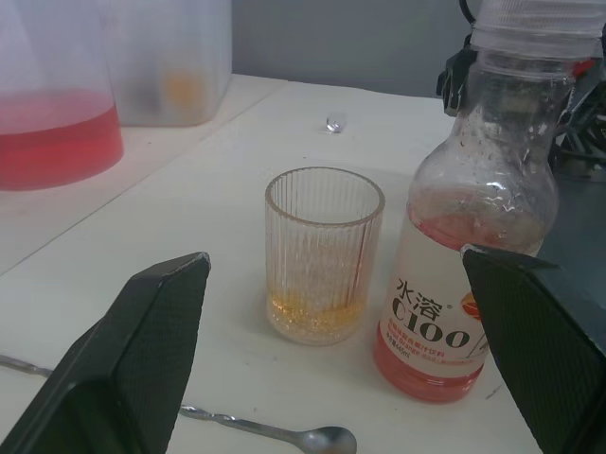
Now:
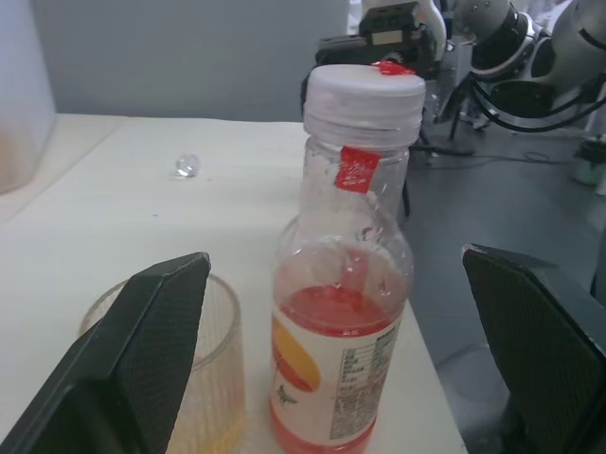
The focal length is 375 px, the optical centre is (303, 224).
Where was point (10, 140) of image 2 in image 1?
[205, 83]
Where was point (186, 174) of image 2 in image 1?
[333, 130]
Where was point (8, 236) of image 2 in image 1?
[194, 155]
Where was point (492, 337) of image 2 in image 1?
on the gripper
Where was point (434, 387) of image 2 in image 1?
hidden
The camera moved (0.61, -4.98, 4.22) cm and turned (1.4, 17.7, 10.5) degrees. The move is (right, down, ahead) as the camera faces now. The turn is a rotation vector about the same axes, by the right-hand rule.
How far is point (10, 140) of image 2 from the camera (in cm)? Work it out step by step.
Same point in image 1: (205, 83)
Lens distortion: small
With the camera's turn undone = (205, 83) rotated by (-1.4, -17.7, -10.5) degrees = (39, 107)
Disparity in y = 107 − 140 = -33 px
Pixels from centre = 107 − 224 = -117 px
Depth = (focal length × move down − pixels from centre × move ahead) / disparity = (375 × (-4.98) − (-117) × 4.22) / (-33) = (-1867.5 − (-493.74)) / (-33) = -1373.76 / (-33) = 41.6 cm
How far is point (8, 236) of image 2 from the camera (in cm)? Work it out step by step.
Same point in image 1: (194, 155)
Lens distortion: too large to triangulate
Estimated depth ≈ 36.3 cm
